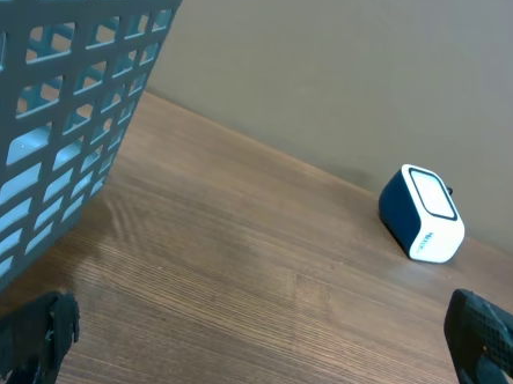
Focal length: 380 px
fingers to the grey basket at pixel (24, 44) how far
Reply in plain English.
approx 10.8 cm
